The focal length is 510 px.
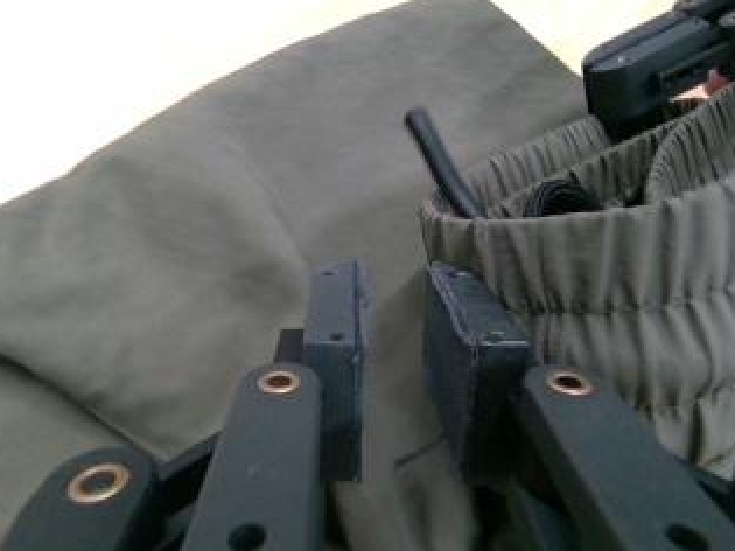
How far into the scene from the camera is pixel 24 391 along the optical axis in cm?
10.6

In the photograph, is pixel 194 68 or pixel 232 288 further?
pixel 194 68

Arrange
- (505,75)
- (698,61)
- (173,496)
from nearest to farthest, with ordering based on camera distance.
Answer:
(173,496), (698,61), (505,75)

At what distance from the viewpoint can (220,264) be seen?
0.136 metres

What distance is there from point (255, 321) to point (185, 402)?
0.026 metres

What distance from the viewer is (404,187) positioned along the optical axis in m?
0.185

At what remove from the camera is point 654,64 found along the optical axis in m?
0.185

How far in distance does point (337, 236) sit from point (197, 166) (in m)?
0.050

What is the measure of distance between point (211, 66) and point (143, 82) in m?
0.030

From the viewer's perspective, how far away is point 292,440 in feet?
0.197

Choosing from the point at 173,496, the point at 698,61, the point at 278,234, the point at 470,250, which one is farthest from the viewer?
the point at 698,61

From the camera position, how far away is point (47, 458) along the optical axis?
0.097 metres

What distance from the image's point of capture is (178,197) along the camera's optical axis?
0.148 meters

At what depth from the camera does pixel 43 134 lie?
17.0cm

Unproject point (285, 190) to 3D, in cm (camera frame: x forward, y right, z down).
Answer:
(17.1, -2.8, -2.9)

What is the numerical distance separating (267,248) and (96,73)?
0.113 meters

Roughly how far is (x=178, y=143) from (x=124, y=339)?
0.260 feet

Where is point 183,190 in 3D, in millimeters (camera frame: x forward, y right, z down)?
(151, -56, -26)

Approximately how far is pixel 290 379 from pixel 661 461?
1.87 inches

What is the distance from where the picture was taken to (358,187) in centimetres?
18.0

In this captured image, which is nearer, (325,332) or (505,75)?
(325,332)

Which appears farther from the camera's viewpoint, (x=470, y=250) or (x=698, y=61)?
(x=698, y=61)

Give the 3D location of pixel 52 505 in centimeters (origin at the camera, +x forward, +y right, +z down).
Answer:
(5.2, -3.4, 2.5)
